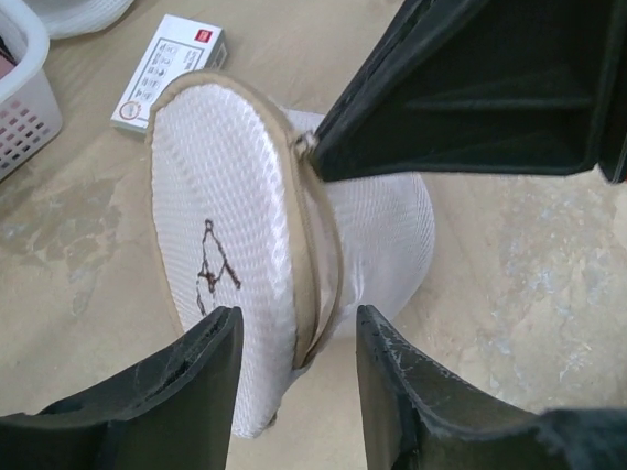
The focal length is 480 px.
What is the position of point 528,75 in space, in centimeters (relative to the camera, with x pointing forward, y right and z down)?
(12.5, 5.7, -4.3)

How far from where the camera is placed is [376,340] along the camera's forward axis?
11.0 cm

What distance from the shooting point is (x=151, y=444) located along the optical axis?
6.9cm

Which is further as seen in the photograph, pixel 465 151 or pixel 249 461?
pixel 249 461

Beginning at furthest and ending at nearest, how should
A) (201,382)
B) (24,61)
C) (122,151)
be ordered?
(122,151) → (24,61) → (201,382)

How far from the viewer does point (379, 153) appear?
0.476 ft

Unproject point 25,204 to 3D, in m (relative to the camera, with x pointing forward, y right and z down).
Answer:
(0.399, -0.241, -0.026)

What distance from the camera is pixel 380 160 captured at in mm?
147

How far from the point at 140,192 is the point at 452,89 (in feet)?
1.069

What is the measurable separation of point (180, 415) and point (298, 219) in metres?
0.077

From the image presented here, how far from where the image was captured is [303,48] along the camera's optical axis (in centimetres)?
43.7

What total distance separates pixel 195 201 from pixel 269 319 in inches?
2.52

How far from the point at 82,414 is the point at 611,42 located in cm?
12.4

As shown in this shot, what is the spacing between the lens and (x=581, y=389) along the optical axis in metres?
0.341

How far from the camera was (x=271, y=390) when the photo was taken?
163mm

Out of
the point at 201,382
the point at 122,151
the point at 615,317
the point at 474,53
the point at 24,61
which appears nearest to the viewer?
the point at 201,382

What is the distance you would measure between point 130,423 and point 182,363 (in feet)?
0.107

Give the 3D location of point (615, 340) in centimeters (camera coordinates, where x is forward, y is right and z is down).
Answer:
(35.0, 22.8, 8.0)

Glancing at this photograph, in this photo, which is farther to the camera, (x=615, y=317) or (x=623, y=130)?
(x=615, y=317)

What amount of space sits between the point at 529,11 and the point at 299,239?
8.6 centimetres

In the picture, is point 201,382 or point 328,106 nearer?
point 201,382

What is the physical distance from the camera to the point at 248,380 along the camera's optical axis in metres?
0.170

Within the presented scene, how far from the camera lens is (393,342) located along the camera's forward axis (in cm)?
10.8
